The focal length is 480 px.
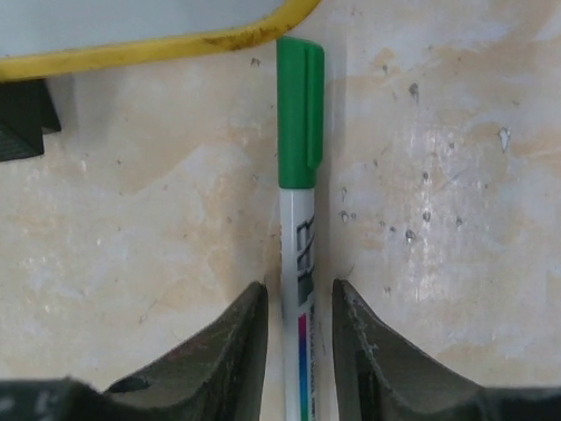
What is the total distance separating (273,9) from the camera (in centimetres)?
10.3

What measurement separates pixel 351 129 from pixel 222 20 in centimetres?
5.2

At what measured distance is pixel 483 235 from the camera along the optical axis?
144mm

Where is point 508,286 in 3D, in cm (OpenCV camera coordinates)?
(7.2, 2.4, 14.7)

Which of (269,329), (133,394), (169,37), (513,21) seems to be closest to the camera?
(133,394)

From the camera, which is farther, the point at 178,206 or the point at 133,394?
the point at 178,206

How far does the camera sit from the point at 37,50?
0.111 metres

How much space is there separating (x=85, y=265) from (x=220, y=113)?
64 millimetres

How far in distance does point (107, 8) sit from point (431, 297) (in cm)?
11.8

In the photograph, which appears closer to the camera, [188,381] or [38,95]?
[188,381]

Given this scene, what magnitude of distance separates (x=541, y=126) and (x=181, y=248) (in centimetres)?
11.4

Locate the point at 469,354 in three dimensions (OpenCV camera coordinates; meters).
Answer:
(0.062, 0.047, 0.152)

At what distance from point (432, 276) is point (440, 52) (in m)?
0.067

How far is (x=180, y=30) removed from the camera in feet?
0.352

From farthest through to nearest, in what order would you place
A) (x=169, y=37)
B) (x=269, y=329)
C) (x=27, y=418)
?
(x=269, y=329), (x=169, y=37), (x=27, y=418)

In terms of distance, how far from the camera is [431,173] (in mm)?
142

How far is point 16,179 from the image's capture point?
0.151m

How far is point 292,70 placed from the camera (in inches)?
5.07

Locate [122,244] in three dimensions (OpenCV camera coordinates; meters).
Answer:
(-0.048, 0.011, 0.152)

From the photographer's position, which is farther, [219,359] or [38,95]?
[38,95]

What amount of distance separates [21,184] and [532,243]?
158 mm

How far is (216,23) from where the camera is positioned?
4.17 inches

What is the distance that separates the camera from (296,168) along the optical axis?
13.4cm
